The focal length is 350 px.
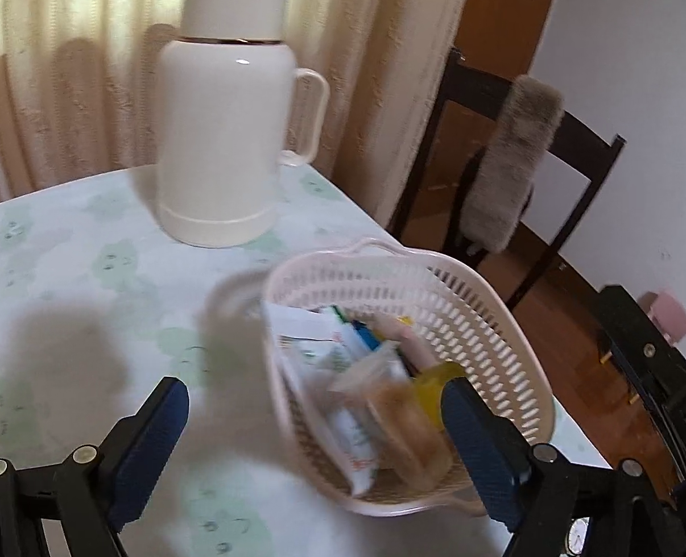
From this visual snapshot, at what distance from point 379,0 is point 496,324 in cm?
105.5

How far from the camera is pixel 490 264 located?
1880 millimetres

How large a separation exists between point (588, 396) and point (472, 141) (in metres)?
1.501

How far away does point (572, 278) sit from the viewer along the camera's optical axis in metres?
1.813

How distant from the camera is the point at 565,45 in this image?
1.367 meters

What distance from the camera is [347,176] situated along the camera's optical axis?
3.966ft

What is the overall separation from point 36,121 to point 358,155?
0.965 metres

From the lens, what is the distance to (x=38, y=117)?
0.430m

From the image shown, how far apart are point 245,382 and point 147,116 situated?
2.458 feet

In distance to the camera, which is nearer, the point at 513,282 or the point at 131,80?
the point at 131,80

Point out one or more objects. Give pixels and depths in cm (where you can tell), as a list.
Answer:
- pink slotted basket (482, 308): 24.3 cm
- clear-wrapped crumb bar (405, 419)
- green-patterned tablecloth (49, 267): 23.4 cm

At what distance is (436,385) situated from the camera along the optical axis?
16.7 centimetres

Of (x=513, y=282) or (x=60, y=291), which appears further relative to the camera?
(x=513, y=282)

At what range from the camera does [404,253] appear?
249mm

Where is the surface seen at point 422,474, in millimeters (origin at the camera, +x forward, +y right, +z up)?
(143, 39, -91)

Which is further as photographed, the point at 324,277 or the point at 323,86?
the point at 323,86

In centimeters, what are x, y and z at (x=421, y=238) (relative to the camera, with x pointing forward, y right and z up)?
(183.9, 42.0, 21.1)

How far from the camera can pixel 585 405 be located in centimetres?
128.3
